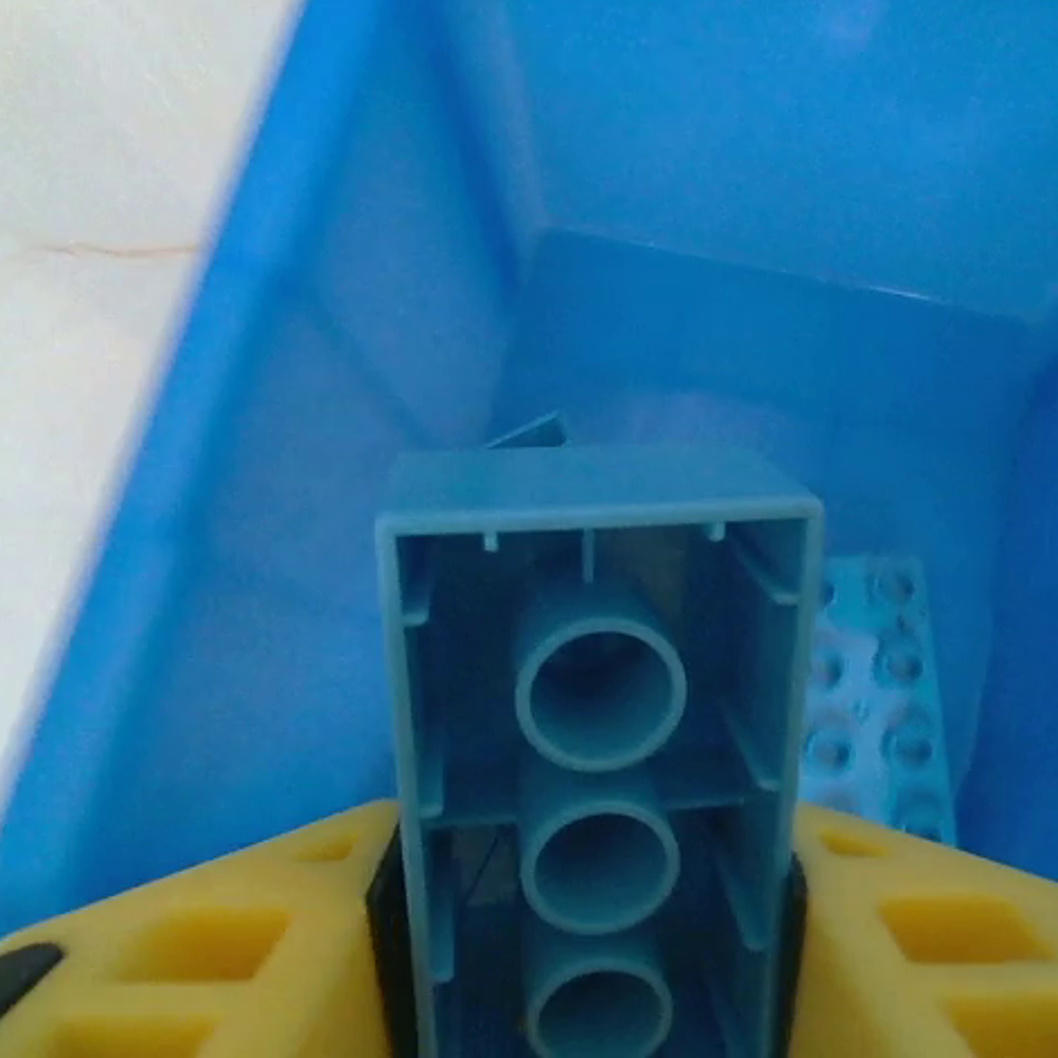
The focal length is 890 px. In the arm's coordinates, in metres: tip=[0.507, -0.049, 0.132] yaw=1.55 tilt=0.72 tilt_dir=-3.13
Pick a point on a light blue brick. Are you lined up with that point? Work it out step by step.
Light blue brick: pixel (596, 722)
Going straight down, the gripper lands at: (588, 846)
Gap right in the image ≈ 0.002 m
Gap up in the image ≈ 0.012 m
Image right, in the arm's axes = (cos(yaw), sin(yaw)) = (cos(1.55), sin(1.55)) = (0.021, 1.000)
Image up, in the arm's axes = (-sin(yaw), cos(yaw)) = (-1.000, 0.021)
Move = gap right × image right + gap up × image up = 0.002 × (0.021, 1.000) + 0.012 × (-1.000, 0.021) = (-0.012, 0.002) m
Goal = tip + move = (0.507, -0.049) + (-0.012, 0.002) = (0.495, -0.047) m
Length of the move = √((-0.012)² + 0.002²) = 0.012 m
Lined up (within 0.02 m)? 0.012 < 0.02, so yes
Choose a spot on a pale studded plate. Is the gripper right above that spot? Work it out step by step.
Pale studded plate: pixel (877, 701)
Going straight down, the gripper lands at: (588, 846)
Gap right in the image ≈ 0.056 m
Gap up in the image ≈ 0.020 m
Image right, in the arm's axes = (cos(yaw), sin(yaw)) = (cos(1.55), sin(1.55)) = (0.021, 1.000)
Image up, in the arm's axes = (-sin(yaw), cos(yaw)) = (-1.000, 0.021)
Move = gap right × image right + gap up × image up = 0.056 × (0.021, 1.000) + 0.020 × (-1.000, 0.021) = (-0.019, 0.056) m
Goal = tip + move = (0.507, -0.049) + (-0.019, 0.056) = (0.488, 0.007) m
Length of the move = √((-0.019)² + 0.056²) = 0.059 m
Lined up (within 0.02 m)? 0.059 ≥ 0.02, so no
